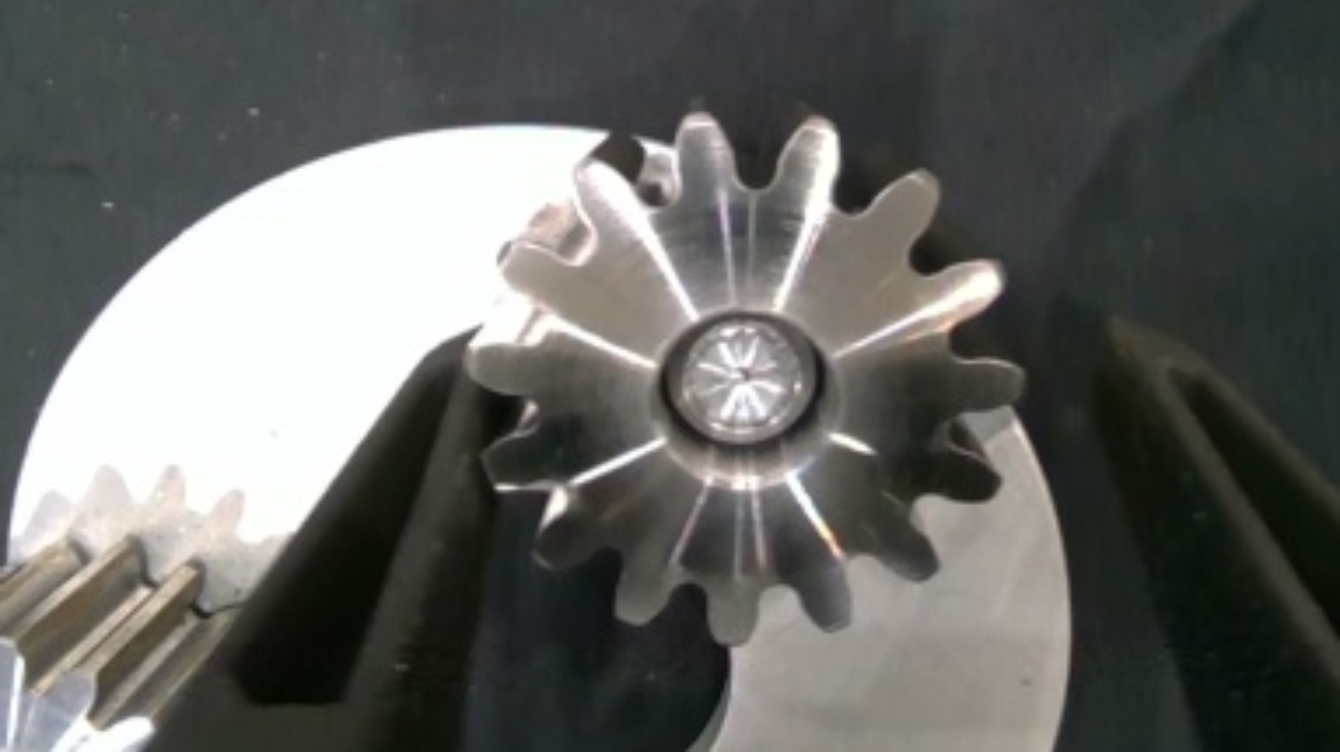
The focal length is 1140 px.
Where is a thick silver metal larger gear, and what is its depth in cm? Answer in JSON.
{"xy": [718, 330], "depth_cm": 10.4}
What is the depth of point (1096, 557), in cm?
14.3
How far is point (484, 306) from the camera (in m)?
0.129
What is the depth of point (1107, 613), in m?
0.146
